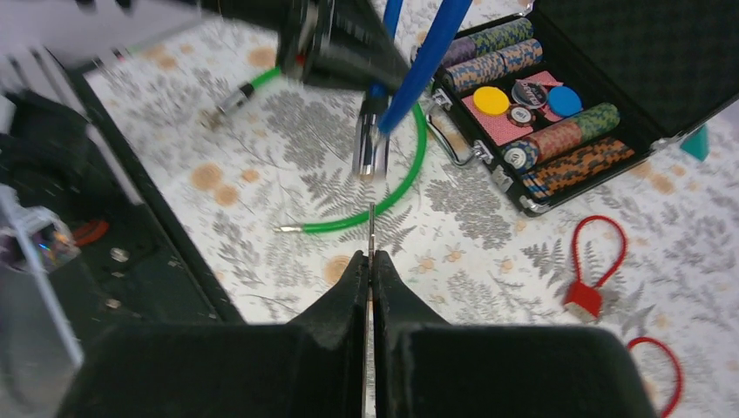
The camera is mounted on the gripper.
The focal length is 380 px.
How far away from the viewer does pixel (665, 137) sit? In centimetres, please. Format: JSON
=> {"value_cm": 48.1}
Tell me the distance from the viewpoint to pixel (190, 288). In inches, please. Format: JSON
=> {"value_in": 16.3}
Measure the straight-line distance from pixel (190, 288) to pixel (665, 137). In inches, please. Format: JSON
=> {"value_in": 24.0}
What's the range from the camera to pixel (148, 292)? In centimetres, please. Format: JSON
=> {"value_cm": 40.8}
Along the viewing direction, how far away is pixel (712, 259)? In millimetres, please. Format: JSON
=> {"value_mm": 457}
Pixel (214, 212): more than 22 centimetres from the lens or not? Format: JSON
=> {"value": true}
